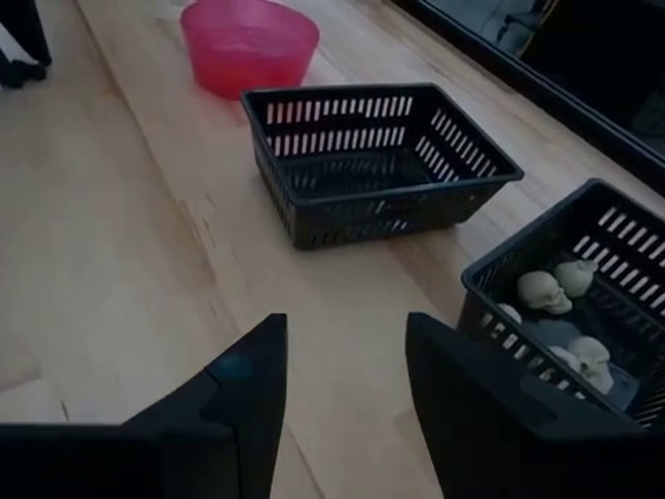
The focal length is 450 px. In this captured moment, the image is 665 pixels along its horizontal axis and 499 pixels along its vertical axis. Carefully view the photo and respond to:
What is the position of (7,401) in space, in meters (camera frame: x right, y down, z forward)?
(-0.141, 0.066, 0.185)

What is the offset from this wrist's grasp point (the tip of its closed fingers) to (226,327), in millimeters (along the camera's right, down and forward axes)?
(-59, 22, 122)

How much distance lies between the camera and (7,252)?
233mm

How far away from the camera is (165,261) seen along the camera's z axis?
0.25 metres

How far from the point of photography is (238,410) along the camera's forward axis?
6.1cm

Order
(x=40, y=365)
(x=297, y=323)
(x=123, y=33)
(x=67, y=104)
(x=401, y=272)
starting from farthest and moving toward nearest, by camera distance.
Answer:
(x=123, y=33), (x=67, y=104), (x=401, y=272), (x=297, y=323), (x=40, y=365)

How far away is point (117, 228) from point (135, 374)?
0.320 ft

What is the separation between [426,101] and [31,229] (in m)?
0.28

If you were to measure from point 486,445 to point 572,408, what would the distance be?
0.01 meters

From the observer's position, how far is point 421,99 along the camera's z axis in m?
0.34

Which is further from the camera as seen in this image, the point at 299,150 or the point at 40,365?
the point at 299,150

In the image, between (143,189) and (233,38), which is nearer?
(143,189)

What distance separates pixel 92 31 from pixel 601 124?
1.602 ft

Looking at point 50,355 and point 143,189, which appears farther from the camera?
point 143,189

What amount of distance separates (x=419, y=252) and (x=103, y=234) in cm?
19.5

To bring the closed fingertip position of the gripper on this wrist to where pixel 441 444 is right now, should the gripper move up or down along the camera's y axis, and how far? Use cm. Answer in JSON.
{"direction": "down", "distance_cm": 1.8}

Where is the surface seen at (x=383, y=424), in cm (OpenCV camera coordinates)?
(2.4, 8.3, 21.5)

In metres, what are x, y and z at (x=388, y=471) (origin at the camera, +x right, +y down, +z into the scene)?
(0.025, 0.099, 0.201)

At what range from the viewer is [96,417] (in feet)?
0.62

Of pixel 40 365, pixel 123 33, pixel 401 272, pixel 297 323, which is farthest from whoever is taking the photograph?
pixel 123 33

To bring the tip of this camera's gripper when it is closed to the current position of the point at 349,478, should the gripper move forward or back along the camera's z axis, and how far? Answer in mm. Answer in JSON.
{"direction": "forward", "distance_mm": 86}

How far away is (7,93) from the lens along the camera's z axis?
0.32 m

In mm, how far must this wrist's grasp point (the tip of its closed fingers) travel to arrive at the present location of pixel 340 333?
137

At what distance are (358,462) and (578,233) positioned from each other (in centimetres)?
21.4

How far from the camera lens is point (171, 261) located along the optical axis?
0.25 m

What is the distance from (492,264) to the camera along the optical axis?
0.23m

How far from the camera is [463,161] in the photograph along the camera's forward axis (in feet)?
1.06
